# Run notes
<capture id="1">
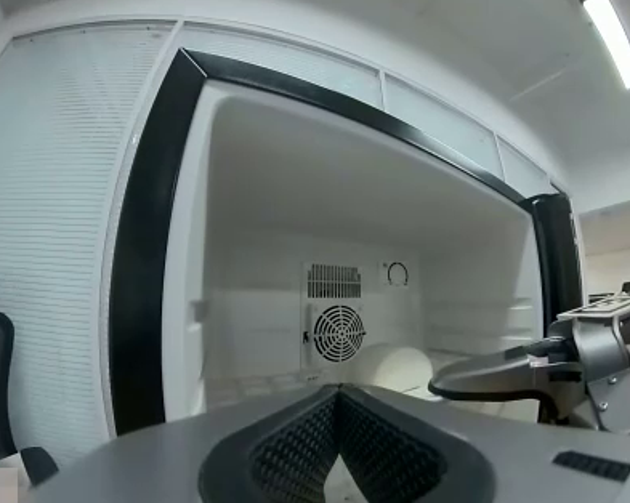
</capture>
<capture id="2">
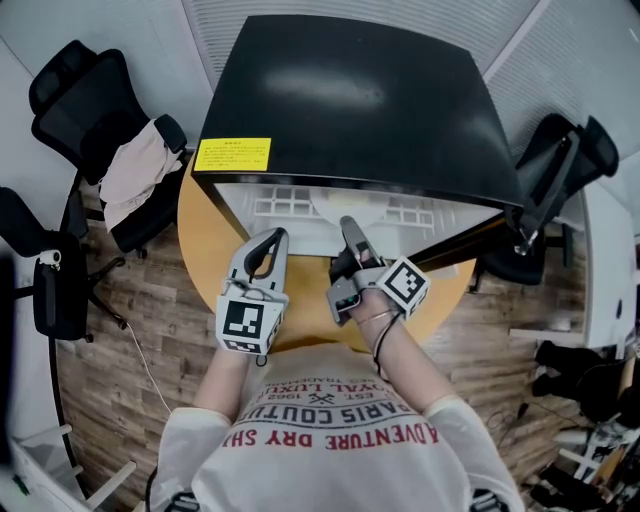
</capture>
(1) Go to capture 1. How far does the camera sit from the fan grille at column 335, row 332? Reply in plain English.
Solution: That's 316 millimetres.
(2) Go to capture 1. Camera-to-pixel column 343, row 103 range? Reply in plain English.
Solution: Maybe 136 millimetres.
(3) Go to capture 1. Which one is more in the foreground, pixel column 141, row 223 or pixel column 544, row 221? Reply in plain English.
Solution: Pixel column 141, row 223.
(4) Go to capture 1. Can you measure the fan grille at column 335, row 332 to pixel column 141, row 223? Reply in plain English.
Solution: 280 millimetres or so.
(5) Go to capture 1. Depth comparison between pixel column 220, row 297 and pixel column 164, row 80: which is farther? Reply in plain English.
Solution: Pixel column 220, row 297 is further away.
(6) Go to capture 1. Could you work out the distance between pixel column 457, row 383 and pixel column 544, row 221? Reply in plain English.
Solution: 250 millimetres or so.
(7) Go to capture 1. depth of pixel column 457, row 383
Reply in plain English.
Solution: Looks like 139 millimetres.
